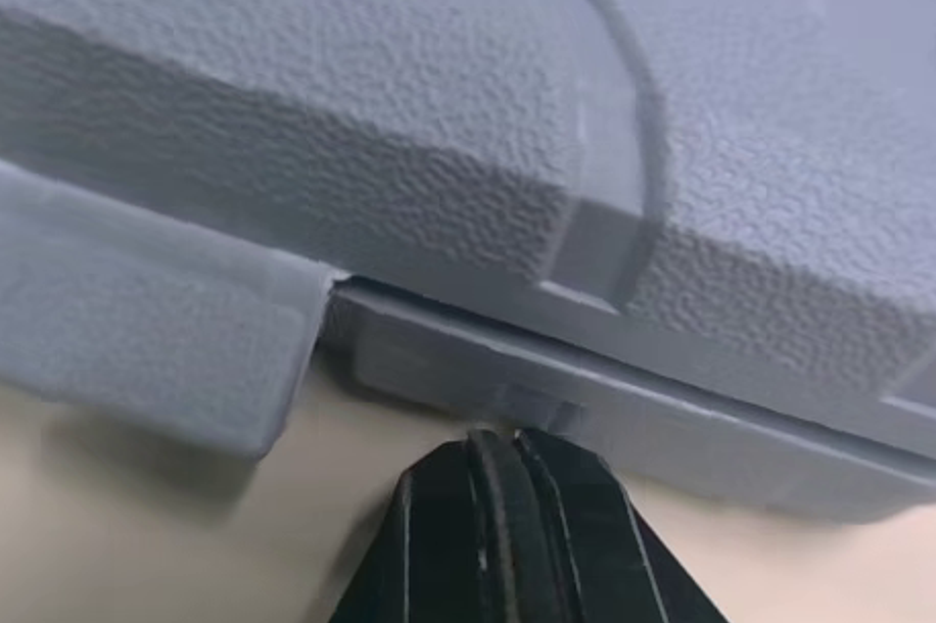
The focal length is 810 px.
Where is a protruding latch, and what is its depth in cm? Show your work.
Pixel: (113, 309)
Opposite edges: (84, 403), (146, 213)
Size in the image = √((146 - 84)² + (403 - 213)²) = 200 px
Actual size ≈ 1.8 cm
Depth = focal length × actual size / size in the image = 810 × 1.8 / 200 = 7.3 cm
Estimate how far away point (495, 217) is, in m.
0.067
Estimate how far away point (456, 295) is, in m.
0.077
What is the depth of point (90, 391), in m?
0.073
